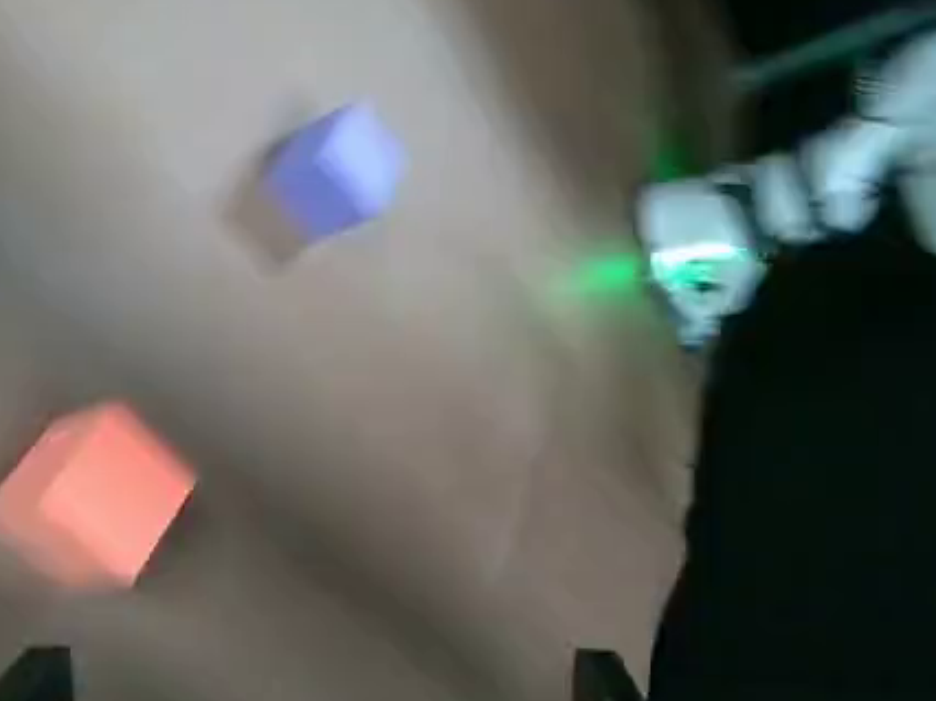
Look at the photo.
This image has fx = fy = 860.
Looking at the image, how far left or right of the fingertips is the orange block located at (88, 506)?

left by 12.6 cm

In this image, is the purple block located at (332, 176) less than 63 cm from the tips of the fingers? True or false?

true

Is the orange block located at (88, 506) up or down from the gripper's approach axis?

down

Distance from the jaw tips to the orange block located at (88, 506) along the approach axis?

23.0 cm

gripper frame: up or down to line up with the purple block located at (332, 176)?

up

